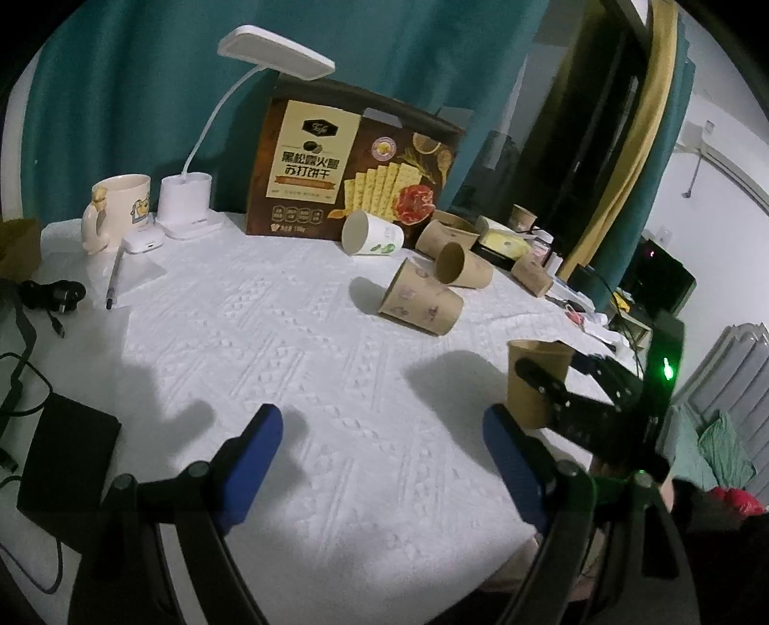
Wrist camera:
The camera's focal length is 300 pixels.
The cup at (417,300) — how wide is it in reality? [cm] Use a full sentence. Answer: The real-world width of the cup at (417,300) is close to 5.8 centimetres.
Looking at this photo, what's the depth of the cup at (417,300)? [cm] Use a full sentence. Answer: Along the camera's viewing axis, the cup at (417,300) is 32.0 centimetres out.
